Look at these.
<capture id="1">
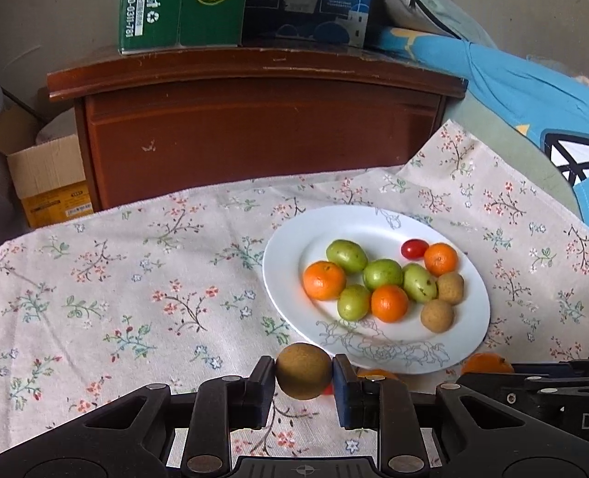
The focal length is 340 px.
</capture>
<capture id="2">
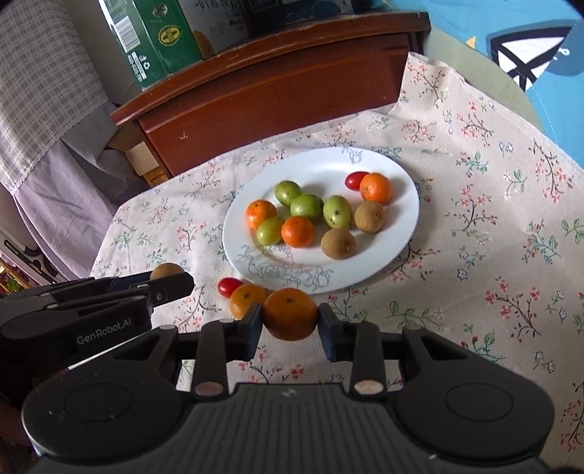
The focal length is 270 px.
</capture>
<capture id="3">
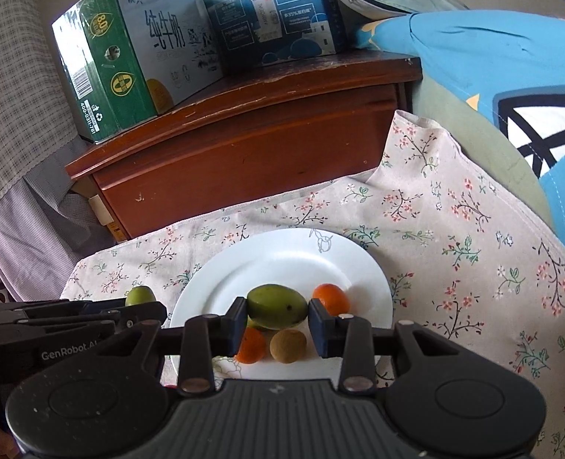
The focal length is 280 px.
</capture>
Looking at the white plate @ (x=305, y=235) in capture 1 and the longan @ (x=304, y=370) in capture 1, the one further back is the white plate.
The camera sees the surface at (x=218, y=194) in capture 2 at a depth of 36.3 cm.
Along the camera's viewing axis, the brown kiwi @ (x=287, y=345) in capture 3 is 19.1 cm out.
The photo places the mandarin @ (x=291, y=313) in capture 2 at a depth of 13.4 cm.
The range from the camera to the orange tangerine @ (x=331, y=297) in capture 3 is 20.5 cm.
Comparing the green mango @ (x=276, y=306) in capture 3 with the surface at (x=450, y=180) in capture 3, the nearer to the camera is the green mango @ (x=276, y=306) in capture 3.
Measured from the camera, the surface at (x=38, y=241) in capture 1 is 28.4 cm away.
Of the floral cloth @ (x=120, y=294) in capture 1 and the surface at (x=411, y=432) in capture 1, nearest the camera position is the surface at (x=411, y=432) in capture 1.
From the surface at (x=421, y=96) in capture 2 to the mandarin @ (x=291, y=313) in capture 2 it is 34.3 cm.
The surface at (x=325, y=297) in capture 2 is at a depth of 21.5 cm.
